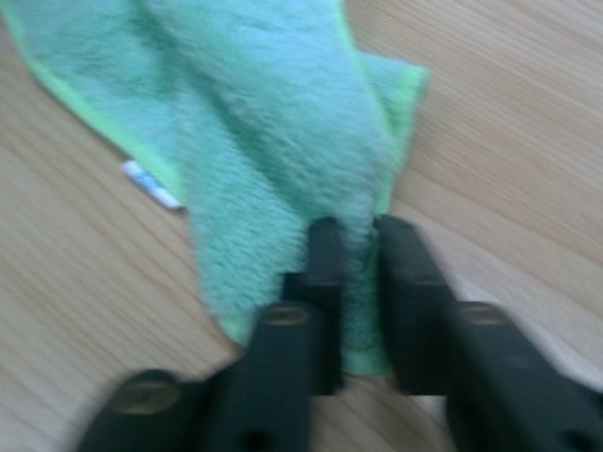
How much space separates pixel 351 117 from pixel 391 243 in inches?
1.51

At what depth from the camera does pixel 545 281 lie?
0.107 meters

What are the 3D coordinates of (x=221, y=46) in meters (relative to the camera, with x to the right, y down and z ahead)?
(-0.023, -0.052, 0.120)

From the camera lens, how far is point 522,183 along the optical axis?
4.73 inches

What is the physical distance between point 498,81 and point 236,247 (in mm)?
107

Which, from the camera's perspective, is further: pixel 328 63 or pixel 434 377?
pixel 328 63

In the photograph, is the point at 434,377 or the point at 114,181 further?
the point at 114,181

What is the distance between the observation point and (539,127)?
128 mm

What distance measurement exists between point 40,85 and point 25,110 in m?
0.013

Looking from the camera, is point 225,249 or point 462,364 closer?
point 462,364

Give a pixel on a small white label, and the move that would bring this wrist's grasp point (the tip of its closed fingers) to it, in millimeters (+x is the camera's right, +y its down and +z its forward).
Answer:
(151, 185), offset (-60, -19, 16)

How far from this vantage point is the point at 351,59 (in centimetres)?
11.9

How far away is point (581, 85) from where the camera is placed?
0.433 feet

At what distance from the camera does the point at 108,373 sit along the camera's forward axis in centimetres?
11.4

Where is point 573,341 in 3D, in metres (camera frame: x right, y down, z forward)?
(0.069, 0.029, 0.100)

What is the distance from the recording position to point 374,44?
0.153m

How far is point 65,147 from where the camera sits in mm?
152

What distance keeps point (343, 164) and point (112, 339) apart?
0.267 feet
